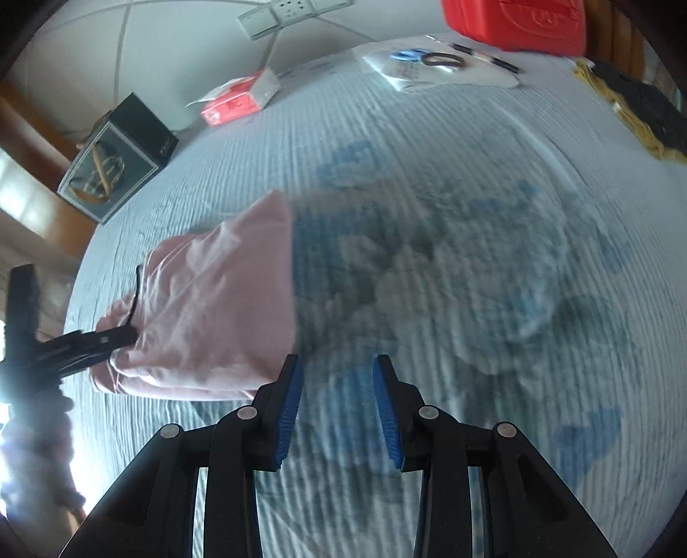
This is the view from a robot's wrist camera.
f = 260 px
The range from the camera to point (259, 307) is 6 inches.
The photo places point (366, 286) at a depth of 7 inches.
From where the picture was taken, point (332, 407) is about 6 inches away.
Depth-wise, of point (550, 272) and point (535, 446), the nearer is point (535, 446).
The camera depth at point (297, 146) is 10 inches.
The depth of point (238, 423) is 3 inches.
